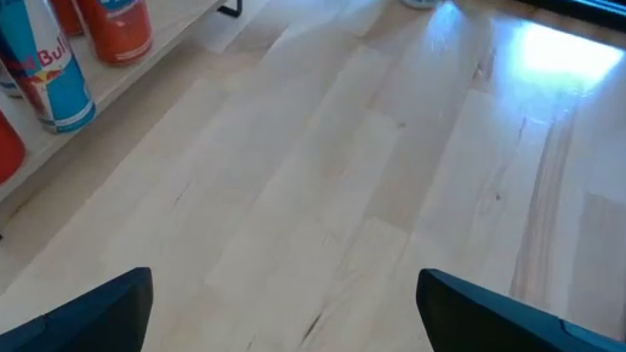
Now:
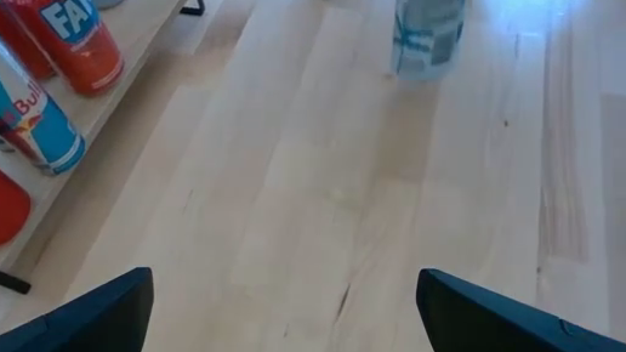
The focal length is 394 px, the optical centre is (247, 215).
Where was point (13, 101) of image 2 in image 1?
[38, 50]
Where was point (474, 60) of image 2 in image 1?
[482, 130]
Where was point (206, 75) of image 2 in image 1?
[229, 76]
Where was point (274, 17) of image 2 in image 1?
[306, 39]
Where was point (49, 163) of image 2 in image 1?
[54, 120]
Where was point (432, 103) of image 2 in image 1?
[435, 160]
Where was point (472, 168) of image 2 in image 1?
[459, 230]
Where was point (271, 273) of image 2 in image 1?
[248, 284]
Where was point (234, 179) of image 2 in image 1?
[233, 183]
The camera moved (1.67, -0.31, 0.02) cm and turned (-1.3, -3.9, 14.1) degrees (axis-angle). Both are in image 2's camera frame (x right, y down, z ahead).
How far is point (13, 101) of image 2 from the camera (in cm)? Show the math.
In image 1: (38, 50)
Lens distortion: small
With the camera's turn undone = (38, 50) rotated by (1.3, 3.9, -14.1) degrees = (36, 97)
Shift in x = 36 - 13 = 23 px
Pixels from centre = 36 - 247 = -211 px
Depth = (focal length * move right - pixels from centre * move ahead) / shift = (394 * 1.67 - (-211) * 0.02) / 23 = (657.98 - (-4.22)) / 23 = 662.2 / 23 = 28.8 cm
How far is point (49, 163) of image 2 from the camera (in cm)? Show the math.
In image 1: (54, 120)
Lens distortion: small
With the camera's turn undone = (54, 120) rotated by (1.3, 3.9, -14.1) degrees = (68, 159)
Shift in x = 68 - 49 = 19 px
Pixels from centre = 68 - 247 = -179 px
Depth = (focal length * move right - pixels from centre * move ahead) / shift = (394 * 1.67 - (-179) * 0.02) / 19 = (657.98 - (-3.58)) / 19 = 661.56 / 19 = 34.8 cm
